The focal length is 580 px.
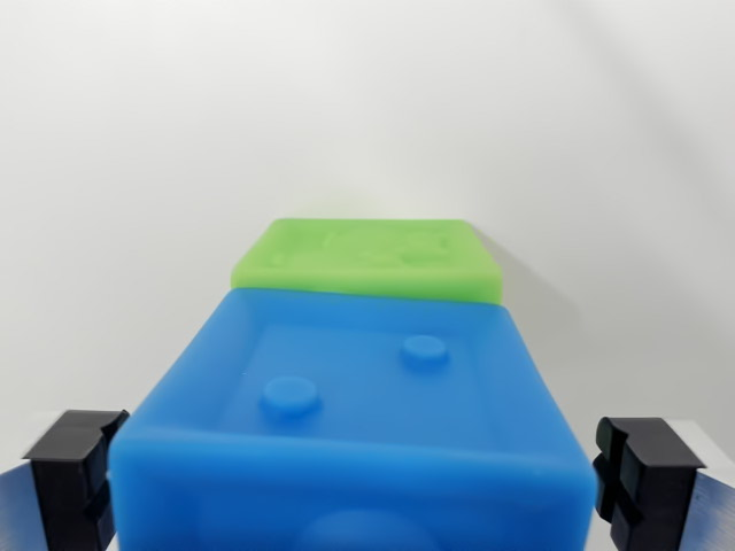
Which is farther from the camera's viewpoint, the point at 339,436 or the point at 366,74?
the point at 366,74

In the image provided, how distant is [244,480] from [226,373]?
1.9 centimetres

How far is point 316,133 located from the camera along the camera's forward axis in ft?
0.504

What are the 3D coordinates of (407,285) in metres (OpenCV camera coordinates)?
(0.006, 0.001, 0.114)

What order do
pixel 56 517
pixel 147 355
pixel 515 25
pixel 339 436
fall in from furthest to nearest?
pixel 147 355 > pixel 515 25 > pixel 56 517 > pixel 339 436

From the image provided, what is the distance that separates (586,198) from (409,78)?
57mm

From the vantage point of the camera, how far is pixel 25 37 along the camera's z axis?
14.7 cm

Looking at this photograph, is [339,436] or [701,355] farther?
[701,355]

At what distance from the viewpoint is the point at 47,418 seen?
0.106 meters

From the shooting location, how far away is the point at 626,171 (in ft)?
0.514

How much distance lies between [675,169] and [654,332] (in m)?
0.047

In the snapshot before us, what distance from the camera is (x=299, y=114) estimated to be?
0.152 meters

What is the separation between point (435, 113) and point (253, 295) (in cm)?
7.5

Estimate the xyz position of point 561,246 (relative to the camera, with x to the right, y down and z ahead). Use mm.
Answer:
(51, -9, 162)

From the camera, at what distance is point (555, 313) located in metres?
0.168

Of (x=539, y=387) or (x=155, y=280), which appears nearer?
(x=539, y=387)

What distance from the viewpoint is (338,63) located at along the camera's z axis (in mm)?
149

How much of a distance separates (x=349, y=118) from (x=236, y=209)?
0.129 ft

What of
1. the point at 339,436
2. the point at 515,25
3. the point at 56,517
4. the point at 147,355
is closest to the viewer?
the point at 339,436

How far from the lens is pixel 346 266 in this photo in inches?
4.67

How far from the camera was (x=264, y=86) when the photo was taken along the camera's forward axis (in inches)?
5.92

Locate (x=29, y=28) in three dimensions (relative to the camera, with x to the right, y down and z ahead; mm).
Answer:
(-87, -63, 146)
